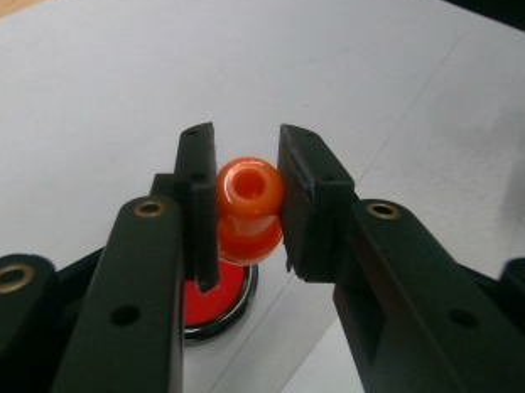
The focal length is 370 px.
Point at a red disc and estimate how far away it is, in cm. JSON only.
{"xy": [206, 304], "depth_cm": 16.6}
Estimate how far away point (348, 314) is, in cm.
7.8
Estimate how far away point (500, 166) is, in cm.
25.3
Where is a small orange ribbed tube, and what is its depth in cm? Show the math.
Position in the image: (248, 183)
Endpoints: (249, 157), (249, 263)
Size in the image = 263 - 157 = 106 px
Physical size ≈ 3.1 cm
Depth = focal length * physical size / size in the image = 370 * 3.1 / 106 = 10.8 cm
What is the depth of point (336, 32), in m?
0.327
